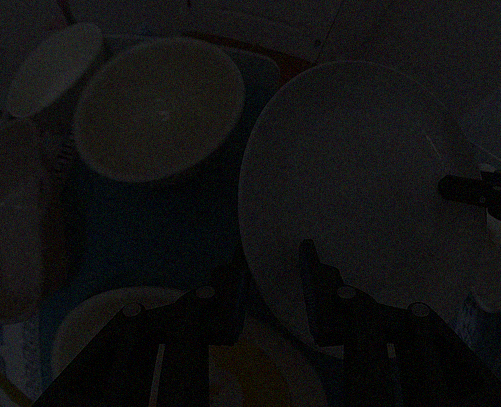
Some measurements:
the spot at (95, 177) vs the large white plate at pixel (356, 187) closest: the large white plate at pixel (356, 187)
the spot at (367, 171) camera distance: 5.6 in
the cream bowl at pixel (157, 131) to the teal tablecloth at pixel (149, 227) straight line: 3.5 in
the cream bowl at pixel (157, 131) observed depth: 8.3 in
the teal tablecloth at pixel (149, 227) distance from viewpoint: 8.3 in
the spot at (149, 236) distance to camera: 8.2 in
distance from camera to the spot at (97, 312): 5.7 in
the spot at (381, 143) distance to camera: 5.5 in
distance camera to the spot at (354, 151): 5.5 in
